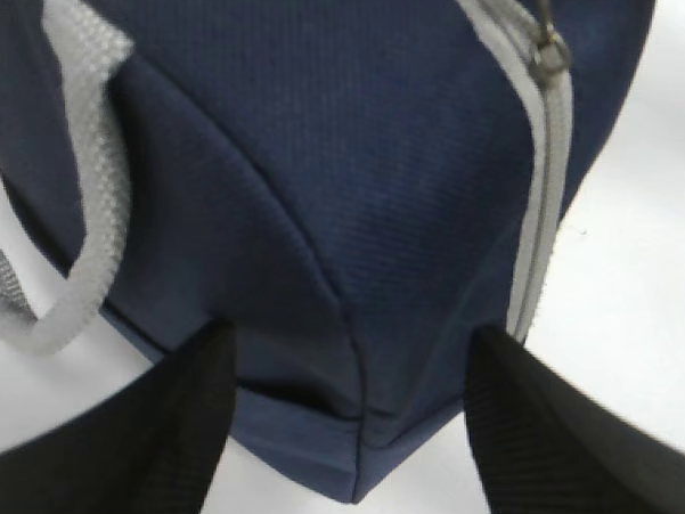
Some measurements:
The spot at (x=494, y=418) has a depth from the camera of 10 cm.
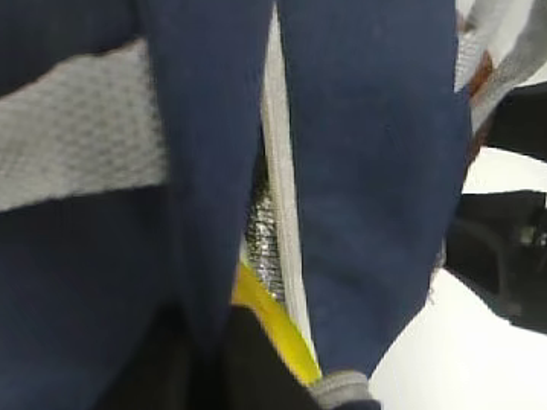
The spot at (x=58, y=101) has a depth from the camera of 10 cm.
